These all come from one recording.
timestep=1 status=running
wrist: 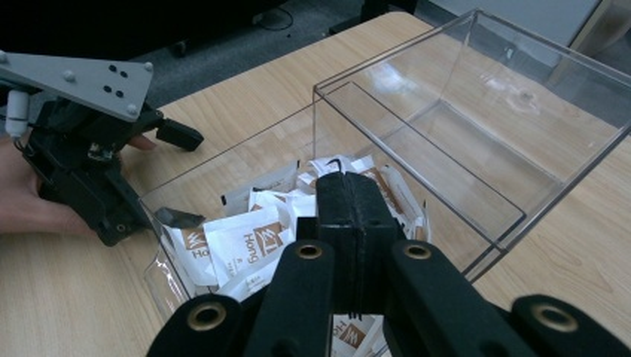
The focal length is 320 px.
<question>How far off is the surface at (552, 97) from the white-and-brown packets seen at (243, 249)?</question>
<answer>28.6 cm</answer>
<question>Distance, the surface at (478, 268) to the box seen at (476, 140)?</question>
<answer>22.2 cm</answer>
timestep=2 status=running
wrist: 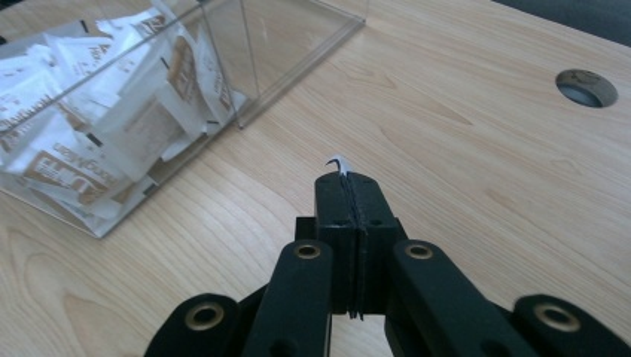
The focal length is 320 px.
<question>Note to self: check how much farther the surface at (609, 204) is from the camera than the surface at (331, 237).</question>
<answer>14.3 cm</answer>
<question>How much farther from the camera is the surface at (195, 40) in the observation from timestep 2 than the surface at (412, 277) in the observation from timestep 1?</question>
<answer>16.6 cm</answer>
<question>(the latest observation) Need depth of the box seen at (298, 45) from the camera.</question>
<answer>32.2 cm</answer>
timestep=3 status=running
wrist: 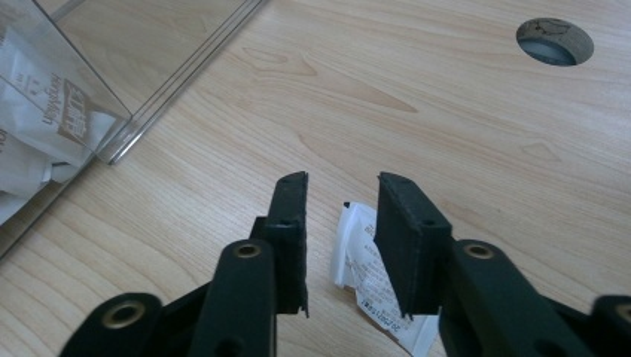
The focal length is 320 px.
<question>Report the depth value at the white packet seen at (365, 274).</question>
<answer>15.2 cm</answer>
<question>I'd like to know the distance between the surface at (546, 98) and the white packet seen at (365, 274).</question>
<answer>16.3 cm</answer>
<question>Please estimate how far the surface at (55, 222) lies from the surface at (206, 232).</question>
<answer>8.7 cm</answer>
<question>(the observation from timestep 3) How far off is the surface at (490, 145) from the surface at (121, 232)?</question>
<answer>21.4 cm</answer>
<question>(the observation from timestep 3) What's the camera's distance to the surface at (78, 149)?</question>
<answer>18.0 cm</answer>
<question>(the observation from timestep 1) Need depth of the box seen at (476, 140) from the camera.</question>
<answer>34.4 cm</answer>
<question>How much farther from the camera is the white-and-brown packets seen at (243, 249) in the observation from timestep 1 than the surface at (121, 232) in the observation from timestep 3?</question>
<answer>2.8 cm</answer>
